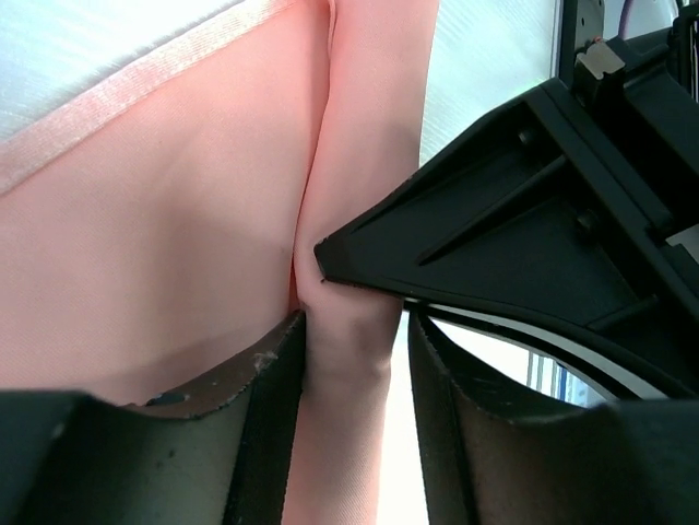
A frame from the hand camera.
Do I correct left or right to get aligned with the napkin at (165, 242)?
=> left
